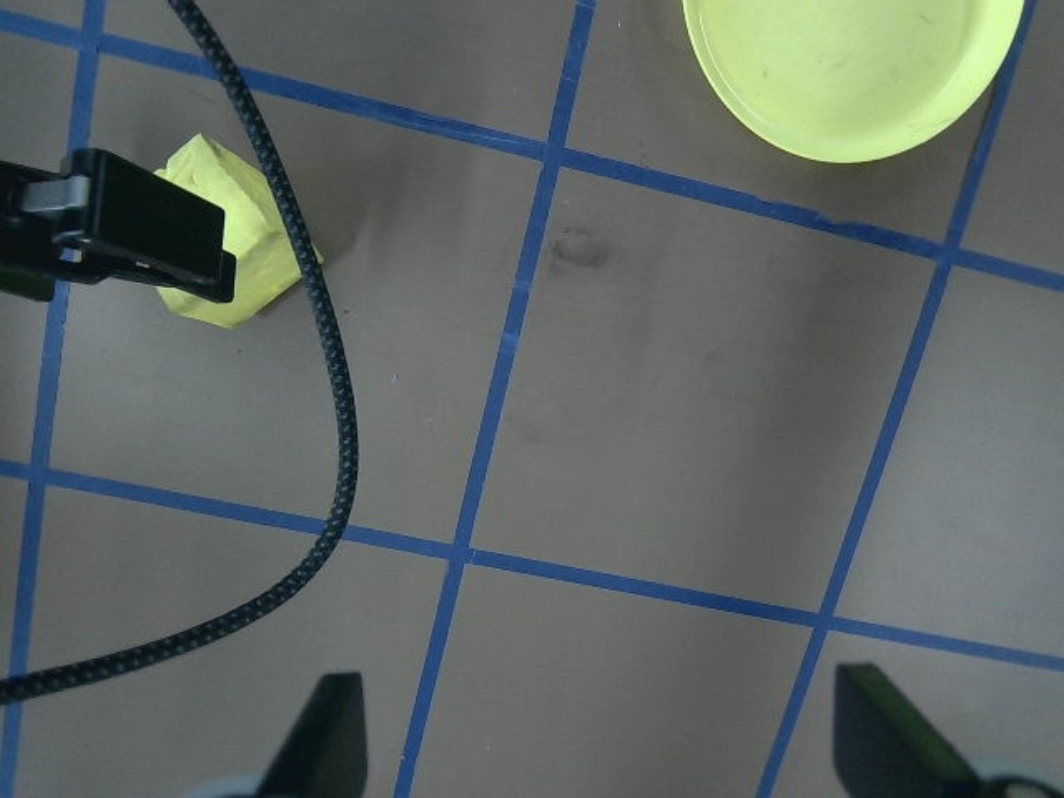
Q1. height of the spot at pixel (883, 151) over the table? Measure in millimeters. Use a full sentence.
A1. Measured up from the table, the spot at pixel (883, 151) is at 18 mm.

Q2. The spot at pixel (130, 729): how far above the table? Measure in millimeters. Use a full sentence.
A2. Relative to the table, the height of the spot at pixel (130, 729) is 0 mm.

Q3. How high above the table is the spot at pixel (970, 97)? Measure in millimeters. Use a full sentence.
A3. Measured up from the table, the spot at pixel (970, 97) is at 18 mm.

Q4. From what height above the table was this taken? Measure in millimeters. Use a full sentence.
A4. The lens's height over the table is 436 mm.

